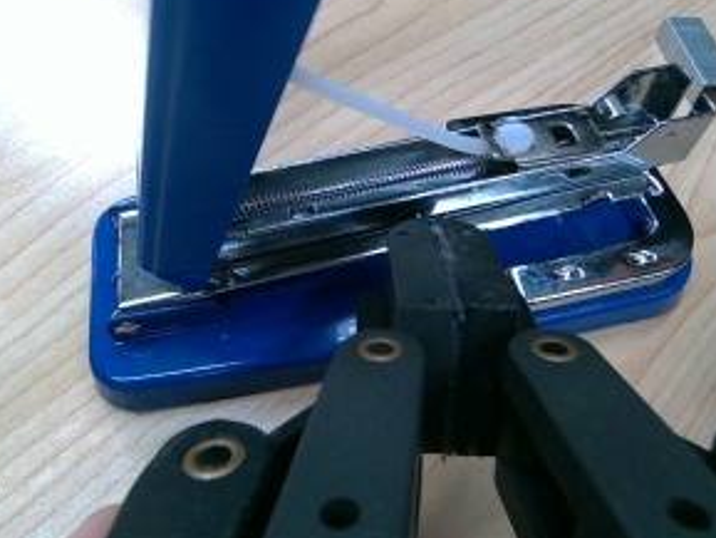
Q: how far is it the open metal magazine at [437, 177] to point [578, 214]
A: 3.7 centimeters
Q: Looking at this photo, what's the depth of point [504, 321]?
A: 7.3 centimeters
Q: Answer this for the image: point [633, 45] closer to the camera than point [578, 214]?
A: No
